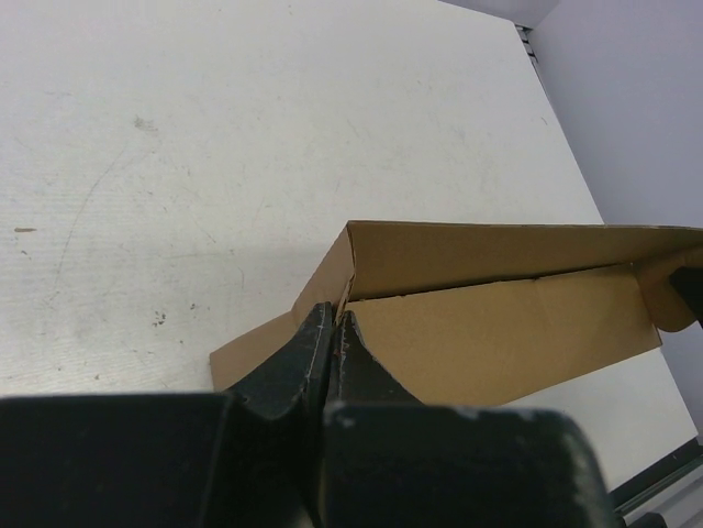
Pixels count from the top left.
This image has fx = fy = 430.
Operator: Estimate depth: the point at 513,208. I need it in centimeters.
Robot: Approx. 54.1 centimeters
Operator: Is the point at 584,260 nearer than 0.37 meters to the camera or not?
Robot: Yes
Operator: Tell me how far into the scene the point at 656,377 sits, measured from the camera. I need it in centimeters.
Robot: Approx. 55.3 centimeters
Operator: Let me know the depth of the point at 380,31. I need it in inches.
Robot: Approx. 21.5 inches
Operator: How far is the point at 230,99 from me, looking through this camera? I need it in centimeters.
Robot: Approx. 41.3 centimeters
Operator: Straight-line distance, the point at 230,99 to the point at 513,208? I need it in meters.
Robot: Approx. 0.356 meters
